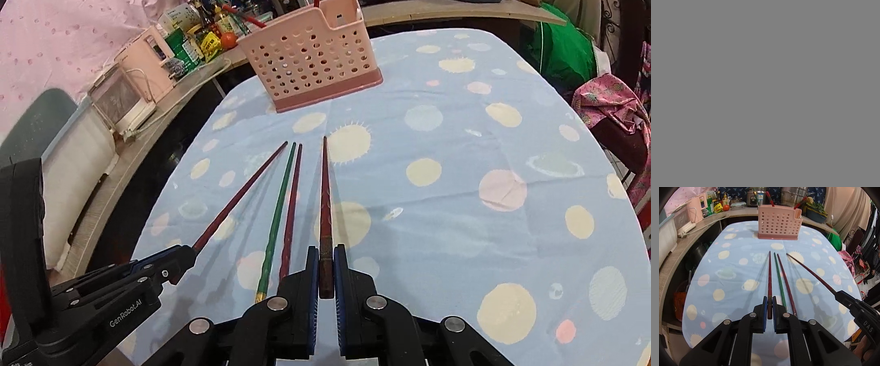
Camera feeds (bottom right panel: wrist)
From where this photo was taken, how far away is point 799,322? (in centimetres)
around 6.6 cm

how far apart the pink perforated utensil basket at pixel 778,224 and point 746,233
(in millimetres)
around 162 mm

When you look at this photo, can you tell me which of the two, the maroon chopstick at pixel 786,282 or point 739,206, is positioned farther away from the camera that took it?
point 739,206

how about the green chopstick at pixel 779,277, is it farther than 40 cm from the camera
no

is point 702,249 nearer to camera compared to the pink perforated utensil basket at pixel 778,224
no

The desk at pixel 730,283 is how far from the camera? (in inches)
around 8.3 in

